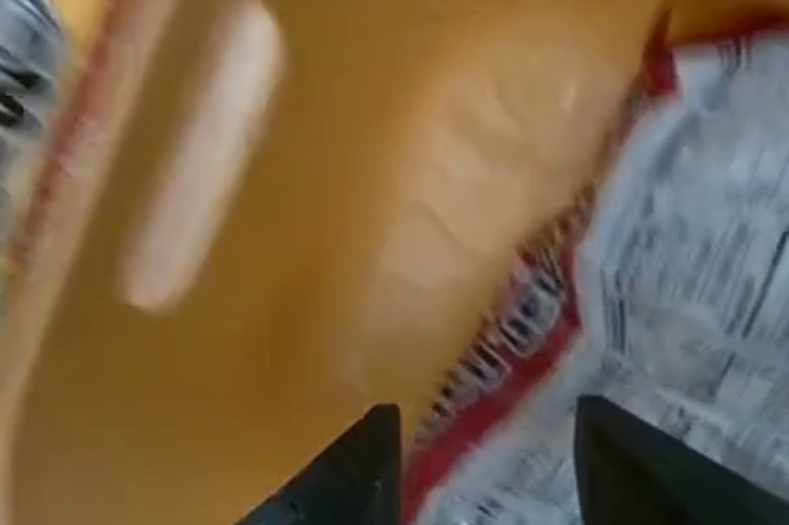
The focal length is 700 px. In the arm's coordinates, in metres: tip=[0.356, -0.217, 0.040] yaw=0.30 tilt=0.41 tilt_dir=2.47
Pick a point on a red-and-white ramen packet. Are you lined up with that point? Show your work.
Red-and-white ramen packet: pixel (756, 307)
Going straight down, the gripper lands at: (506, 410)
Error right in the picture ≈ 0.049 m
Error up in the picture ≈ 0.022 m
Picture right, in the arm's axes = (cos(yaw), sin(yaw)) = (cos(0.30), sin(0.30)) = (0.955, 0.296)
Picture up, in the arm's axes = (-sin(yaw), cos(yaw)) = (-0.296, 0.955)
Move = error right × picture right + error up × picture up = 0.049 × (0.955, 0.296) + 0.022 × (-0.296, 0.955) = (0.040, 0.036) m
Target = tip + move = (0.356, -0.217) + (0.040, 0.036) = (0.396, -0.181) m
Length of the move = √(0.040² + 0.036²) = 0.054 m
Lined up (within 0.02 m)? 0.054 ≥ 0.02, so no
